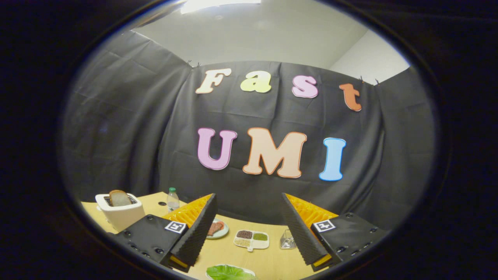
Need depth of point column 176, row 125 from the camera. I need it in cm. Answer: 91.4 cm
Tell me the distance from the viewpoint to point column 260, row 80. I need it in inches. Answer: 33.8 in
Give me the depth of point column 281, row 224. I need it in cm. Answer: 67.6 cm
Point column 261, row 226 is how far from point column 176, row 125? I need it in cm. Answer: 105.0 cm
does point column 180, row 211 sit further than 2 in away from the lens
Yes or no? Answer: Yes
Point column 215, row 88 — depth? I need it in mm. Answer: 924 mm
